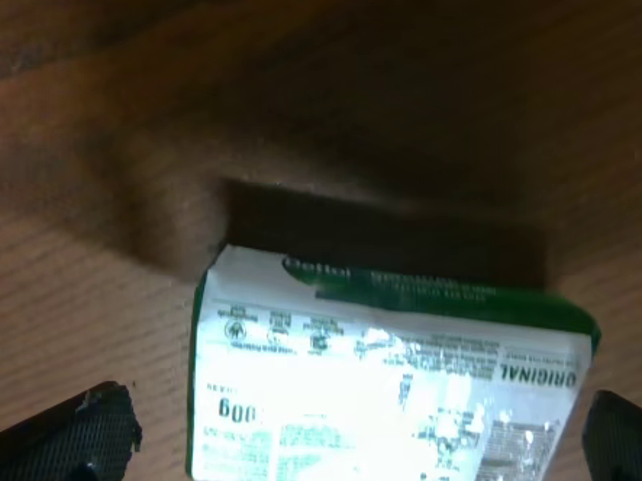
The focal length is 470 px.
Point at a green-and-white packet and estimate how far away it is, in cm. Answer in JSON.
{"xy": [384, 381], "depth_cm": 10.2}
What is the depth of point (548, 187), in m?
0.117
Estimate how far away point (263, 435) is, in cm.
10.6
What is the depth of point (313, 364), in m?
0.100
